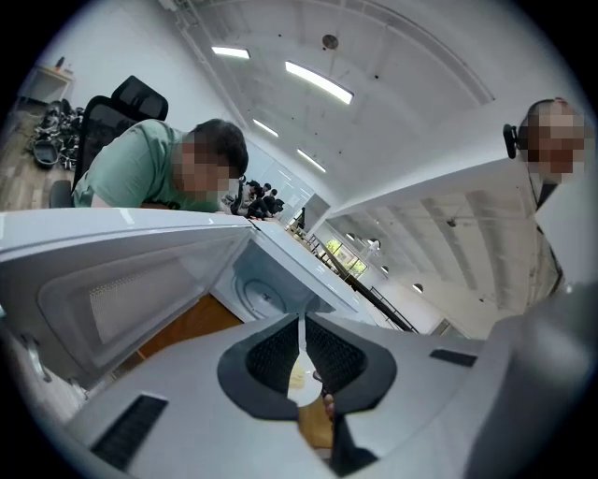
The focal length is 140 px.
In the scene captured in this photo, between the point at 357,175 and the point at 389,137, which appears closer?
the point at 389,137

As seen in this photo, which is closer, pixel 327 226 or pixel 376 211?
pixel 376 211

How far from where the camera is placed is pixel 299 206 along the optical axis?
535.5 centimetres

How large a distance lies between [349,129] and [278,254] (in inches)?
159.98

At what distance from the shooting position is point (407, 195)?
1.351 meters

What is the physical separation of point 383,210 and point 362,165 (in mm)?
1658

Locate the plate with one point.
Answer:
[297, 380]

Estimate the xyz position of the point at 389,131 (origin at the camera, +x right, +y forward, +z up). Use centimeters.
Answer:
(177.8, 212.6, 222.4)

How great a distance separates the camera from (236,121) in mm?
4270

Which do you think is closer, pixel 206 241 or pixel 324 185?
pixel 206 241

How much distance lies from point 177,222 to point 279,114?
614.1 cm

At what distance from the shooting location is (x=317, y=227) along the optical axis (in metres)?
5.520

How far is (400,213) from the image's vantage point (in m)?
3.754

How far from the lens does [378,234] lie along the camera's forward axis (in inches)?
217.70

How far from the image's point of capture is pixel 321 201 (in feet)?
18.114

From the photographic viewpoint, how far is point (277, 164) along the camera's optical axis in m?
5.139

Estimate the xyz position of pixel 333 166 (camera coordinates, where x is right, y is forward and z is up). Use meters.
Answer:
(1.272, 5.056, 2.973)

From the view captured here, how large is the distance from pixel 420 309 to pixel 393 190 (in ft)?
17.313
